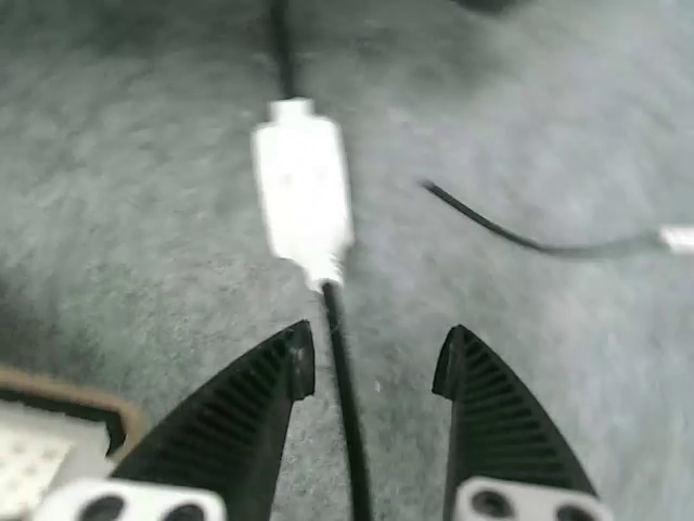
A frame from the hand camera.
Okay, the spot at pixel x=512, y=149 versus the white connector at x=303, y=195: which one's closer to the camera?
the white connector at x=303, y=195
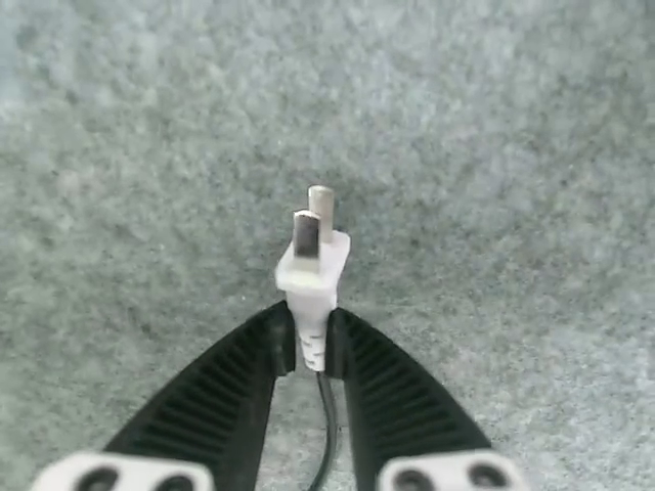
Okay, the spot at pixel x=517, y=439 versus the white two-prong plug at x=312, y=269: which one's closer to the camera?
the white two-prong plug at x=312, y=269
